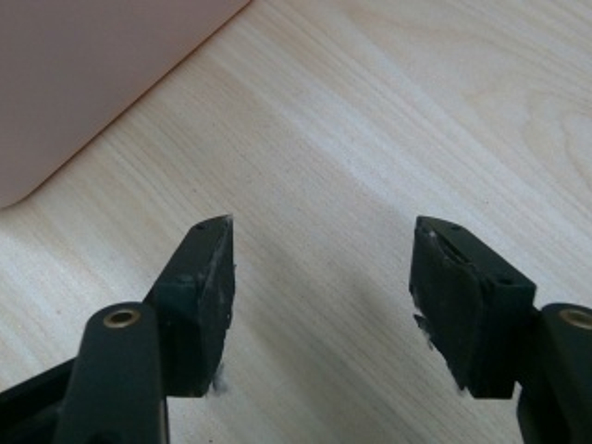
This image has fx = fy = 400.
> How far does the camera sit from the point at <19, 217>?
I'd say 13.2 cm.
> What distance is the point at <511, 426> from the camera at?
Somewhere near 11.3 cm.
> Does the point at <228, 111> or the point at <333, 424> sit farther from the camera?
The point at <228, 111> is the farther one.
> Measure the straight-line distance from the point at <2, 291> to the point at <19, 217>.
Around 2.5 cm.
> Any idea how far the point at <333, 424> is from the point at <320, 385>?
roughly 1.1 cm
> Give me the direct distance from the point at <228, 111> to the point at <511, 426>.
13.2 cm or so.
